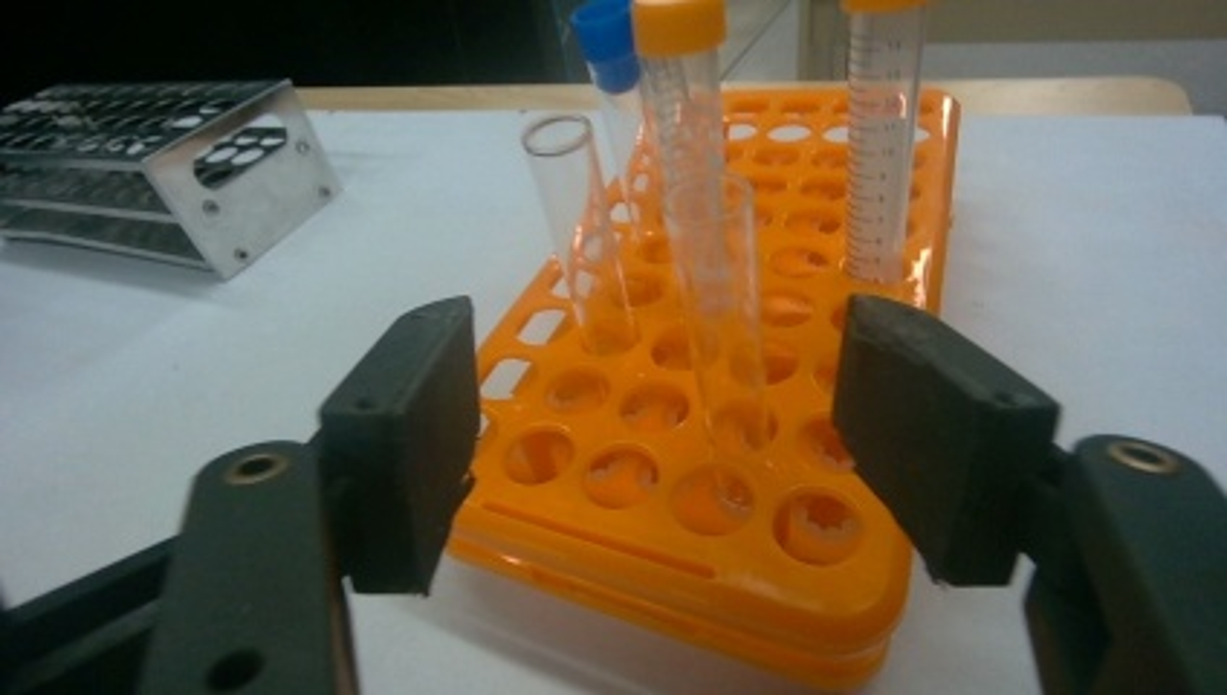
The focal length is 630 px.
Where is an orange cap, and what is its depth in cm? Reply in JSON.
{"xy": [667, 33], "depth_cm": 13.6}
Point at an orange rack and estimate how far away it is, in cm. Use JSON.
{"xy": [756, 569], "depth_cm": 12.3}
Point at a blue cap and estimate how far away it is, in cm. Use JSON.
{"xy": [606, 53], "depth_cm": 15.9}
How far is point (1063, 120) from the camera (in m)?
0.321
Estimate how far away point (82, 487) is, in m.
0.249
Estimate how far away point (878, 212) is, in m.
0.170
